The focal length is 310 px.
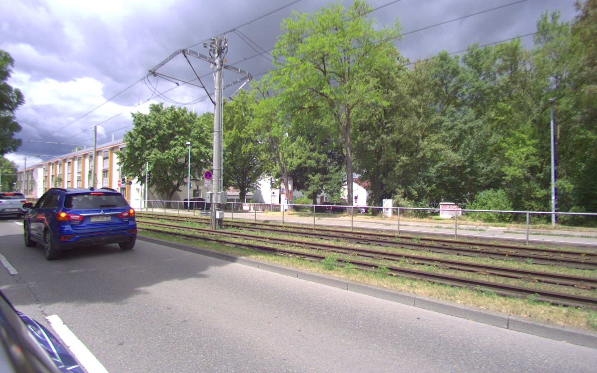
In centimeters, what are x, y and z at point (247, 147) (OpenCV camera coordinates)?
(-681, -542, 4514)

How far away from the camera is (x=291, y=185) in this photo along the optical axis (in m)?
34.7

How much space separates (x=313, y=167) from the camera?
34.6m

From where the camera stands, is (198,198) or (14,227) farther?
(198,198)

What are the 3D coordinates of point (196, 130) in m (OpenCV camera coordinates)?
(-11.61, -6.39, 37.01)

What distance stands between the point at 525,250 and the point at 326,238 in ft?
19.1

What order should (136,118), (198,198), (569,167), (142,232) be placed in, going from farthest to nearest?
(198,198), (136,118), (569,167), (142,232)

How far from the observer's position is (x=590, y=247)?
28.1ft

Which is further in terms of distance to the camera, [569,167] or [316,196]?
[316,196]

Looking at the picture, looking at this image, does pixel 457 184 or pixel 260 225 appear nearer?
pixel 260 225

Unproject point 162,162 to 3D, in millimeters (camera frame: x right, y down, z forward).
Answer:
(-13983, -2417, 33074)

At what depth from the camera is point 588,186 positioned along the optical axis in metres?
16.4

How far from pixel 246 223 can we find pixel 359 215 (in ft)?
30.5

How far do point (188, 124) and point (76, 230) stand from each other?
111 ft

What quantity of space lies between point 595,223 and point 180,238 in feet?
64.5

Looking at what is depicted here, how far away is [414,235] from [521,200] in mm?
12744

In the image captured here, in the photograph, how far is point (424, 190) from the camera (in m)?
21.7

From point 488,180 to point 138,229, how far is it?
22.1 m

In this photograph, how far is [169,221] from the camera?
17.9m

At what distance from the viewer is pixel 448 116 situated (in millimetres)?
22607

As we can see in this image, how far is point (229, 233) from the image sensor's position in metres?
12.3

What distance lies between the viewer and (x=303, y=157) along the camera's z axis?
34.6 metres

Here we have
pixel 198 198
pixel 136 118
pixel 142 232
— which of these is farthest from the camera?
pixel 198 198
